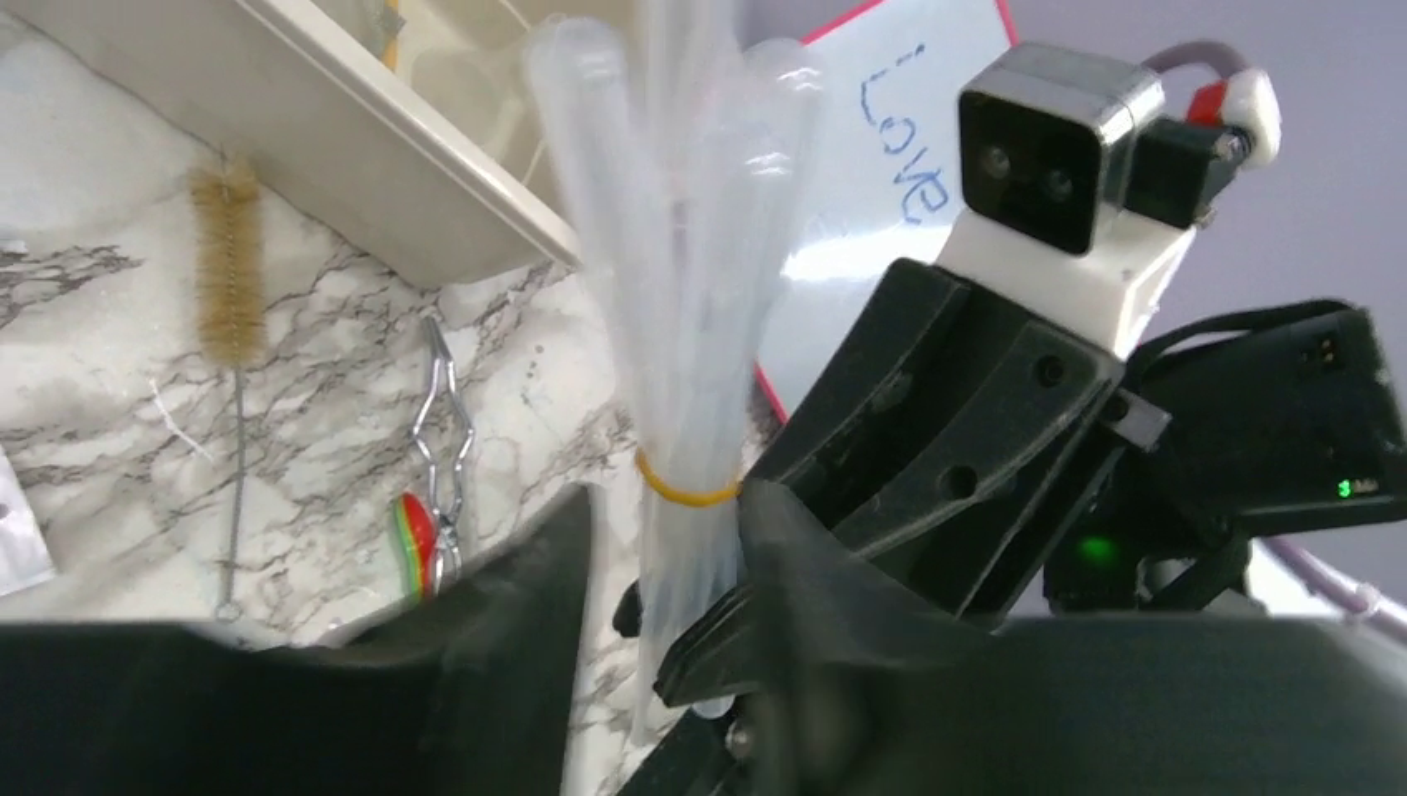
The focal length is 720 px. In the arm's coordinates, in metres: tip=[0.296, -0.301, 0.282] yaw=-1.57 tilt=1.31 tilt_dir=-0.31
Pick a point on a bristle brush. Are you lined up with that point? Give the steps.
Bristle brush: at (228, 282)
Spot straight below the gripper: (235, 563)
Gap right in the picture ≈ -0.028 m
Gap up in the picture ≈ 0.121 m
Picture right, in the arm's axes = (cos(yaw), sin(yaw)) = (cos(-1.57), sin(-1.57)) = (0.001, -1.000)
Picture up, in the arm's axes = (-sin(yaw), cos(yaw)) = (1.000, 0.001)
Move = gap right * picture right + gap up * picture up = -0.028 * (0.001, -1.000) + 0.121 * (1.000, 0.001) = (0.121, 0.028) m
Target = tip + move = (0.296, -0.301) + (0.121, 0.028) = (0.417, -0.273) m
Distance to move = sqrt(0.121^2 + 0.028^2) = 0.124 m
Lined up (within 0.02 m)? 0.124 >= 0.02, so no
